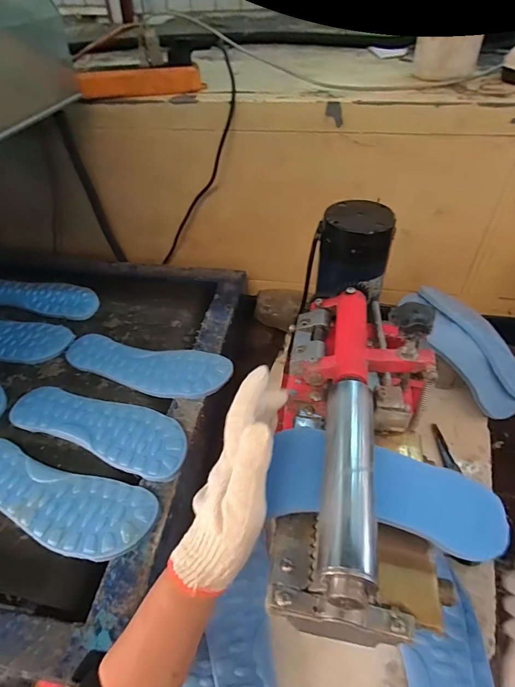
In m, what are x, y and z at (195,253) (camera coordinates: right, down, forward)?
(-0.118, -0.171, 0.753)

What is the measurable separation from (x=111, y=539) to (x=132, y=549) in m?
0.024

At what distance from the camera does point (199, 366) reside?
1.812 feet

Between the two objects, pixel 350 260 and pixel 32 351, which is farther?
pixel 32 351

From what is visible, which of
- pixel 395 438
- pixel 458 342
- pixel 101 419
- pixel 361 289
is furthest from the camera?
pixel 458 342

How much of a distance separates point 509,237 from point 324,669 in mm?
633

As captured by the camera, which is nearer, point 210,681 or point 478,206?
point 210,681

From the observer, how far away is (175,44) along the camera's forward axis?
584 millimetres

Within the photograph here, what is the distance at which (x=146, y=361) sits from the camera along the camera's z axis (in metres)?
0.577

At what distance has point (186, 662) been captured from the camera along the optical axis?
10.85 inches

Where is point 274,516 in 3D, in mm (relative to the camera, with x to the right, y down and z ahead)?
(14, 143, 329)

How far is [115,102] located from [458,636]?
810 mm

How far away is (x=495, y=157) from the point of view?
550mm

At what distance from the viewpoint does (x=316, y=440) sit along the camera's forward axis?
35.5cm

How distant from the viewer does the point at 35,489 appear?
0.446 meters

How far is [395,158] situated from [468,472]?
460 mm

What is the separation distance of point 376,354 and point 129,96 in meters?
0.531

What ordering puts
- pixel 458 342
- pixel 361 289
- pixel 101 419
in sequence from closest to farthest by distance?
pixel 361 289
pixel 101 419
pixel 458 342

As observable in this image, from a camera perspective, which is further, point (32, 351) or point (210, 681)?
point (32, 351)

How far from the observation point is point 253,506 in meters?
0.274

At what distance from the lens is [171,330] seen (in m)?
0.639

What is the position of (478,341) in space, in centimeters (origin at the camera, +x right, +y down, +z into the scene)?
(31.4, -0.4, 56.4)

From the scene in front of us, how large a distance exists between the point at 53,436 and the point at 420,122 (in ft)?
2.094
